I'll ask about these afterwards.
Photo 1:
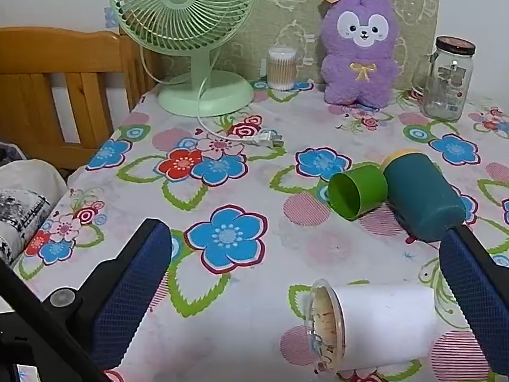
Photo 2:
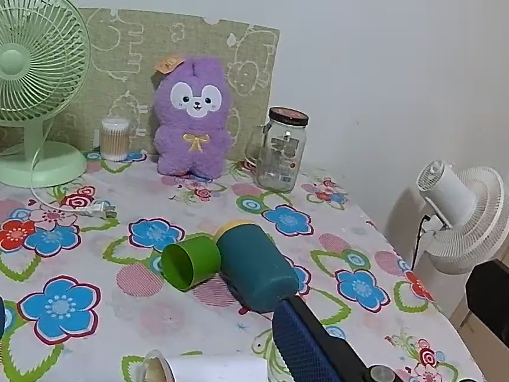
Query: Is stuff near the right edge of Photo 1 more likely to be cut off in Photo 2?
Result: no
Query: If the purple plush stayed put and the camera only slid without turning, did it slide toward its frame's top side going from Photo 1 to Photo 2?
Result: yes
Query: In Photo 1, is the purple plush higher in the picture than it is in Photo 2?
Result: yes
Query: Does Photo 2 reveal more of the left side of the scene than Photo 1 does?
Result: no
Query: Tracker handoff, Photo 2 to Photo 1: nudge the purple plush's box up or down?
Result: up
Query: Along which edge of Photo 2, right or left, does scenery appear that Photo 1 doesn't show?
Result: right
